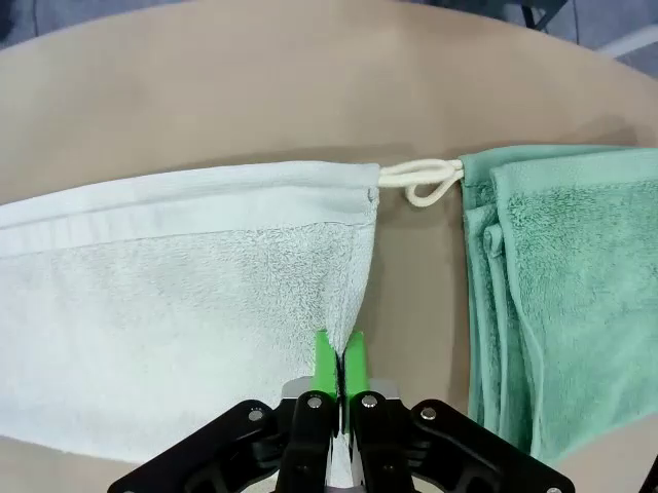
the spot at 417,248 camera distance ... 19.3 centimetres
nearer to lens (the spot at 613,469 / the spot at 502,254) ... the spot at 502,254
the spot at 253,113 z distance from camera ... 17.9 centimetres
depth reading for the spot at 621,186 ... 16.7 centimetres
